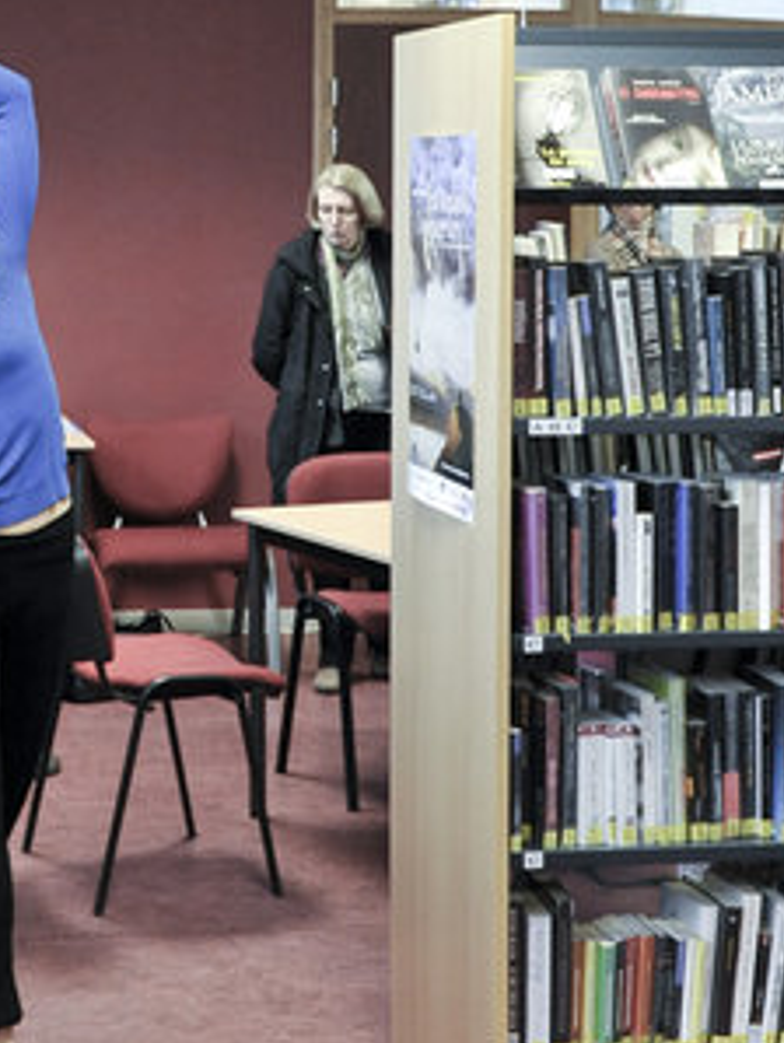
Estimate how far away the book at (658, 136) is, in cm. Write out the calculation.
Endpoints: (603, 72), (727, 184)
Actual size: about 25.4 cm
Size in pixels = sqrt((727 - 603)^2 + (184 - 72)^2) = 167 px
Focal length: about 2730 px
Depth = focal length * actual size / size in pixels = 2730 * 25.4 / 167 = 415.2 cm
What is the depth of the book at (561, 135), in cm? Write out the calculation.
Endpoints: (559, 68), (559, 187)
Actual size: about 17.9 cm
Size in pixels = 187 - 68 = 119 px
Depth = focal length * actual size / size in pixels = 2730 * 17.9 / 119 = 410.6 cm
